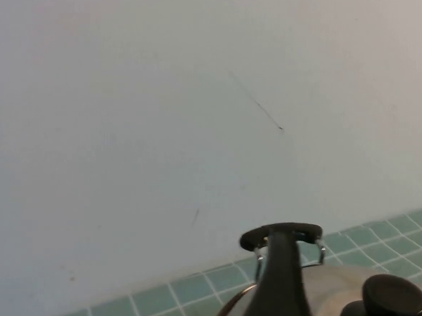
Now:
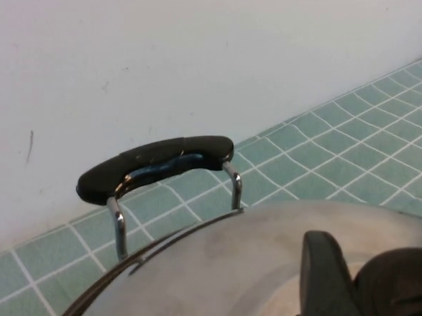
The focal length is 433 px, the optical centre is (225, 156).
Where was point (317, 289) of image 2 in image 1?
on the gripper
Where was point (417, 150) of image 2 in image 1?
out of view
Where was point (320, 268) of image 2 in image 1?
on the gripper
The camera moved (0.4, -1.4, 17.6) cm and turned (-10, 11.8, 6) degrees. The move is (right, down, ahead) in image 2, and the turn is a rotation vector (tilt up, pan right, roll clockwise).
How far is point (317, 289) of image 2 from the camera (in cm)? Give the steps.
In image 1: it moves with the camera, so can't triangulate
Depth ≈ 8.3 cm
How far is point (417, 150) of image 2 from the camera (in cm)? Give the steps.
In image 1: out of view, so can't triangulate
Depth ≈ 49.2 cm
